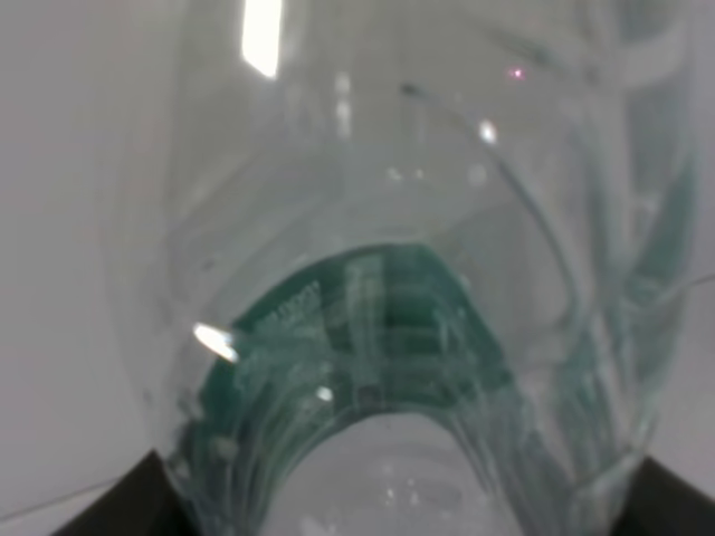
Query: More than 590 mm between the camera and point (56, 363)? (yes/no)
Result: no
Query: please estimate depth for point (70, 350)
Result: around 267 mm
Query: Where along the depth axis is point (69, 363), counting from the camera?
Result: around 268 mm
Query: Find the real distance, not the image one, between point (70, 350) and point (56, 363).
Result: around 7 mm
